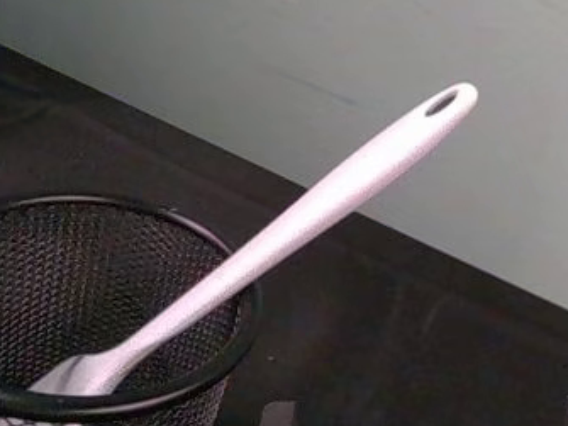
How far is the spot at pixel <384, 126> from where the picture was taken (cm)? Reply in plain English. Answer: The range from the camera to the spot at pixel <384, 126> is 74.5 cm.
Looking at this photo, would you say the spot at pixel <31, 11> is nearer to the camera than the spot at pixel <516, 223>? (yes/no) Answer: No
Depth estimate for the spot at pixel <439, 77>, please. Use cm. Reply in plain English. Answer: The depth of the spot at pixel <439, 77> is 69.3 cm.
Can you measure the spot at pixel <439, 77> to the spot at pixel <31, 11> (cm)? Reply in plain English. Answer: As the crow flies, the spot at pixel <439, 77> to the spot at pixel <31, 11> is 54.0 cm.
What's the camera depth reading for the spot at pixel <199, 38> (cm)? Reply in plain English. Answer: In this image, the depth of the spot at pixel <199, 38> is roughly 80.3 cm.
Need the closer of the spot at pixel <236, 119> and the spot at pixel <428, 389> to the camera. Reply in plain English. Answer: Checking the spot at pixel <236, 119> against the spot at pixel <428, 389>, the one with less depth is the spot at pixel <428, 389>.
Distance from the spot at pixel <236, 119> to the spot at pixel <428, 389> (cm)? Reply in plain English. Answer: The spot at pixel <236, 119> lies at a distance from the spot at pixel <428, 389> of about 55.0 cm.
